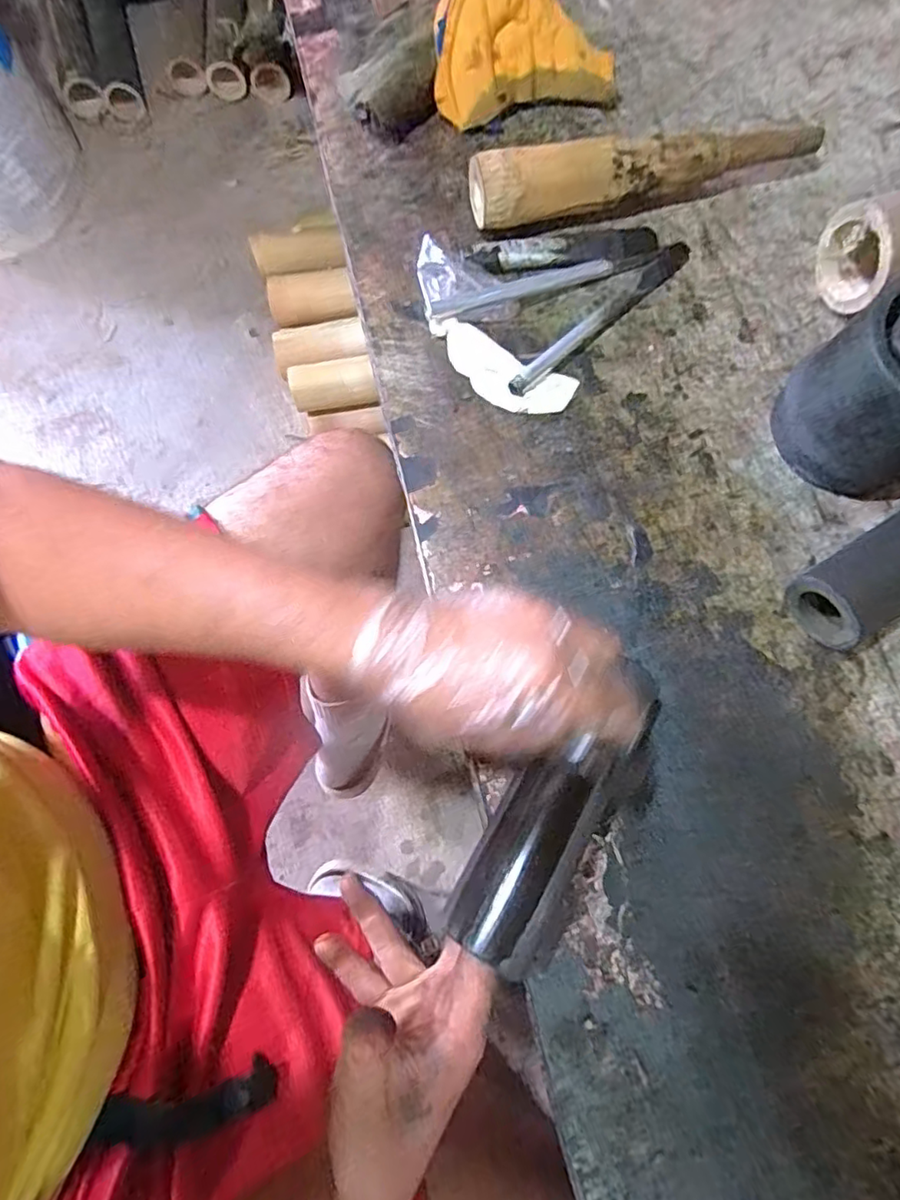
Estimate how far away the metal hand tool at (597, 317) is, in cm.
43.6
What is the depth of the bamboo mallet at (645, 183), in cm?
45.1
